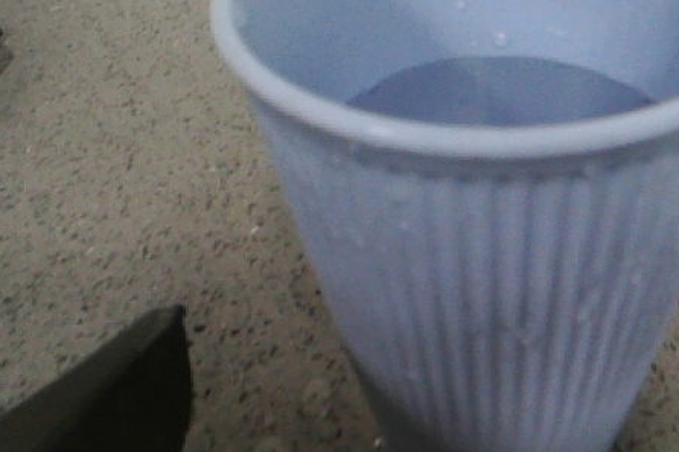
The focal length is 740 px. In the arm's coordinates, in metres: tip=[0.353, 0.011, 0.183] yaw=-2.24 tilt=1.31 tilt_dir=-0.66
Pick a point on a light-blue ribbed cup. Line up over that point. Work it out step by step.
Light-blue ribbed cup: at (522, 257)
Spot straight below the gripper: (459, 382)
Error right in the image ≈ 0.011 m
Error up in the image ≈ -0.011 m (measured in the arm's xy plane; from this camera angle, the point appears above the landing spot)
Image right, in the arm's axes = (cos(yaw), sin(yaw)) = (cos(-2.24), sin(-2.24)) = (-0.620, -0.784)
Image up, in the arm's axes = (-sin(yaw), cos(yaw)) = (0.784, -0.620)
Move = error right × image right + error up × image up = 0.011 × (-0.620, -0.784) + (-0.011) × (0.784, -0.620) = (-0.015, -0.002) m
Goal = tip + move = (0.353, 0.011) + (-0.015, -0.002) = (0.338, 0.009) m
Distance to move = √((-0.015)² + (-0.002)²) = 0.015 m
Lined up before the move (within 0.02 m)? 0.015 < 0.02, so yes
